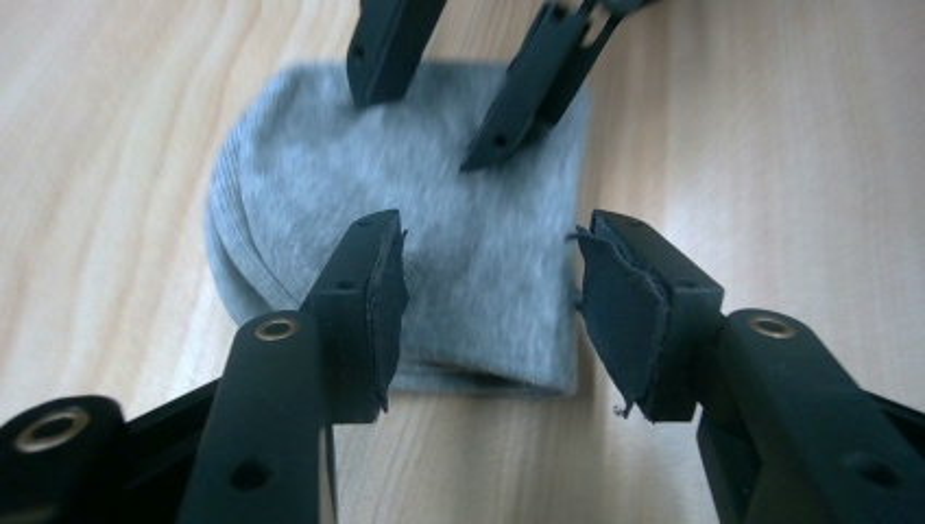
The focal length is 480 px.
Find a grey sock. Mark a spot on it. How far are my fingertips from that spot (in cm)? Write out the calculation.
Where the fingertips would meet: at (505, 270), depth ≈ 11.2 cm
Grey sock: at (459, 249), depth ≈ 9.9 cm
Forward = object depth - fingertip depth = 9.9 - 11.2 = -1.3 cm
Right of the fingertips ≈ -1.1 cm
Down from the fingertips ≈ -0.5 cm
Distance = √(forward² + right² + down²) = √((-1.3)² + (-1.1)² + (-0.5)²) = 1.8 cm
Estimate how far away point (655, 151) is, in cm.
13.4
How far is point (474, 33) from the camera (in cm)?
16.0
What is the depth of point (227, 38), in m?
0.17
